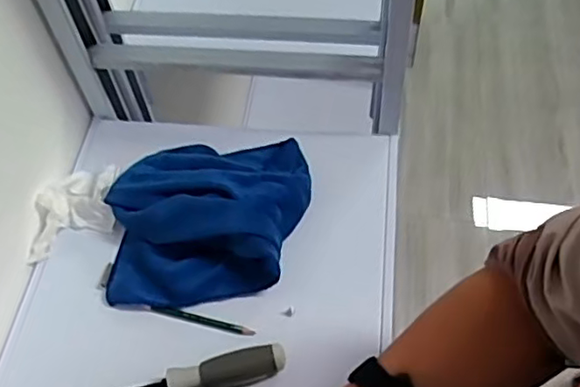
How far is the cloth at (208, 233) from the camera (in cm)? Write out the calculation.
Edge pixels: (103, 200), (311, 200)
Physical size ≈ 23.6 cm
Size in pixels = 311 − 103 = 208 px
Focal length ≈ 620 px
Depth = focal length × physical size ÷ size in pixels = 620 × 23.6 ÷ 208 = 70.3 cm
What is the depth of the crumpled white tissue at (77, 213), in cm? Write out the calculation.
Edge pixels: (114, 165), (28, 263)
Physical size ≈ 15.5 cm
Size in pixels = √((114 − 28)² + (263 − 165)²) = 130 px
Depth = focal length × physical size ÷ size in pixels = 620 × 15.5 ÷ 130 = 73.9 cm
